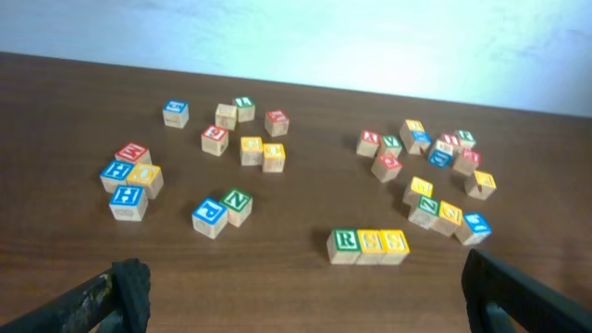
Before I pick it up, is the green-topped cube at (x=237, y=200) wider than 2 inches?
no
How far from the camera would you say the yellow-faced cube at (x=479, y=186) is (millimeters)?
475 millimeters from the camera.
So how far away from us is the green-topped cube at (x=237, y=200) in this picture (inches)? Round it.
About 14 inches.
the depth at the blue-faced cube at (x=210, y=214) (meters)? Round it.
Around 0.35 meters.
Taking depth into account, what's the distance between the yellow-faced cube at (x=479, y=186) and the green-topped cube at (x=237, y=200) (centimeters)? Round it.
roughly 38 centimeters
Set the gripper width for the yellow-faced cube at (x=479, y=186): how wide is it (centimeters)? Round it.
Maybe 5 centimeters.
